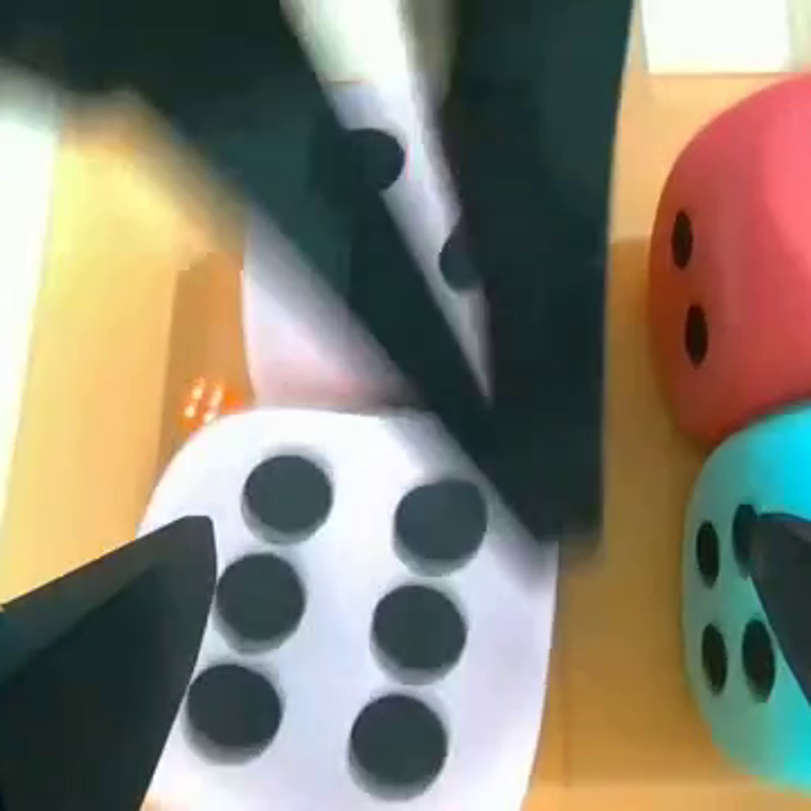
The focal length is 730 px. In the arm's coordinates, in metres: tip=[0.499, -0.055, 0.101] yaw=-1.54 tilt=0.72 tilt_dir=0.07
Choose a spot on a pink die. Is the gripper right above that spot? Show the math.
Pink die: at (323, 643)
Spot straight below the gripper: (495, 540)
Gap right in the image ≈ -0.030 m
Gap up in the image ≈ -0.013 m
Image right, in the arm's axes = (cos(yaw), sin(yaw)) = (cos(-1.54), sin(-1.54)) = (0.031, -1.000)
Image up, in the arm's axes = (-sin(yaw), cos(yaw)) = (1.000, 0.031)
Move = gap right * image right + gap up * image up = -0.030 * (0.031, -1.000) + (-0.013) * (1.000, 0.031) = (-0.014, 0.030) m
Goal = tip + move = (0.499, -0.055) + (-0.014, 0.030) = (0.485, -0.025) m
Distance to move = sqrt((-0.014)^2 + 0.030^2) = 0.033 m
Lined up (within 0.02 m)? 0.033 >= 0.02, so no
